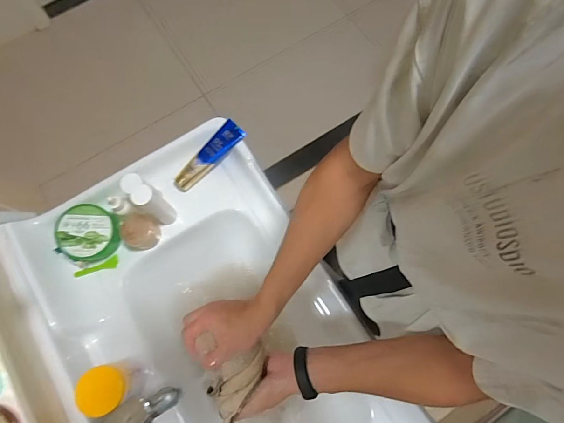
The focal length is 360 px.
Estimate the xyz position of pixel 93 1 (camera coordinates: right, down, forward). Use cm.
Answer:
(-96.9, -108.2, 188.0)

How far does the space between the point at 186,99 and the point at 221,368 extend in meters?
1.498

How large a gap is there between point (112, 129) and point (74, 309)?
1.216 meters

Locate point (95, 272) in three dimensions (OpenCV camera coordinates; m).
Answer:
(-0.356, 0.116, 0.696)

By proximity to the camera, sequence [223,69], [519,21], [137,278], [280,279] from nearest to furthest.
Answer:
[519,21] → [280,279] → [137,278] → [223,69]

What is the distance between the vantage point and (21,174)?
1466mm

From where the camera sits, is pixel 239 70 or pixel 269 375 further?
pixel 239 70

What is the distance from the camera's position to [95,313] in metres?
0.669

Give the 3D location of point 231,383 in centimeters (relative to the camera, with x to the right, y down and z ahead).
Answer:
(-6.7, 23.1, 48.9)

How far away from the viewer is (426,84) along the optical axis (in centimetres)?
28.2

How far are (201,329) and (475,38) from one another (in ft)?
1.448

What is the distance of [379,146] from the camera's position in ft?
1.189

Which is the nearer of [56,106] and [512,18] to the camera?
[512,18]

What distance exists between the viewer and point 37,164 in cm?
149.4

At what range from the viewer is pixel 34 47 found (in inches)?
68.28

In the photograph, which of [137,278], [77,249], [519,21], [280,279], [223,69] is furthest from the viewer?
[223,69]

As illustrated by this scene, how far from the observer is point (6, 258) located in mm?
623

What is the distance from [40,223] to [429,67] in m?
0.709

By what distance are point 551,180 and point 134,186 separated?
0.560 metres

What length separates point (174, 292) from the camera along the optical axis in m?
0.766

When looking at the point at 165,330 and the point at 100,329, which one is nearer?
the point at 100,329

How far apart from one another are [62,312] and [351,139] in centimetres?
57.6

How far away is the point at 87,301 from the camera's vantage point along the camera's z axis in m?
0.670
